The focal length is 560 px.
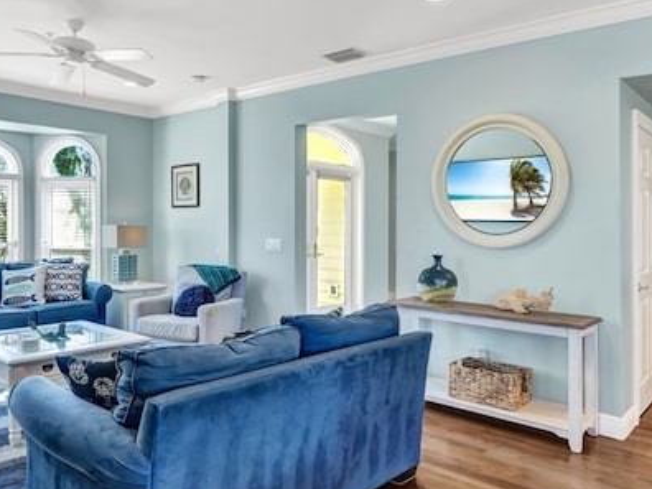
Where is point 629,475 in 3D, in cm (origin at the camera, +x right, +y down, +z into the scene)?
(161, 123, 320)

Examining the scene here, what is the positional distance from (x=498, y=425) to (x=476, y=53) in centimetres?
262

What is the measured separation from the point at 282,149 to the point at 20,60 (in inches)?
96.2

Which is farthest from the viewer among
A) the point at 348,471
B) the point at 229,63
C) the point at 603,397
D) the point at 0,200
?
the point at 0,200

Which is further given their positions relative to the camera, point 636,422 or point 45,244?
point 45,244

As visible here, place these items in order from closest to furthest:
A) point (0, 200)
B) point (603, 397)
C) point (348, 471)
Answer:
point (348, 471) < point (603, 397) < point (0, 200)

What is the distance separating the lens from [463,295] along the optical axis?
4.27 metres

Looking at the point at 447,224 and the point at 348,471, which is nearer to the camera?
the point at 348,471

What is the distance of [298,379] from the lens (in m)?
2.20

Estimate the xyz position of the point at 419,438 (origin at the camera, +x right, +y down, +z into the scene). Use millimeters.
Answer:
(473, 1013, 3005)

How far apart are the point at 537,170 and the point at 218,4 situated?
2392 millimetres

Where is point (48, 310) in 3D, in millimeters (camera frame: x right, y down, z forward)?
(-2658, 630, 5105)

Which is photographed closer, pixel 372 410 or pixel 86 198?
pixel 372 410

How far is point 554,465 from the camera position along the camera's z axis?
328 centimetres

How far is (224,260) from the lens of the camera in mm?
5811

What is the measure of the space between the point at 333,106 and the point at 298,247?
1367 millimetres

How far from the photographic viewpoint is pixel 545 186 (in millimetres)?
3910

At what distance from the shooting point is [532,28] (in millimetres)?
3869

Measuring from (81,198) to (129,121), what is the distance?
109 centimetres

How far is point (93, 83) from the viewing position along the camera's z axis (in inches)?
207

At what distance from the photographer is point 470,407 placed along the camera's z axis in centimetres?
384

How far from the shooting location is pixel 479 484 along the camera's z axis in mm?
2991

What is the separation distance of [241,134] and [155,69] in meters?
1.17
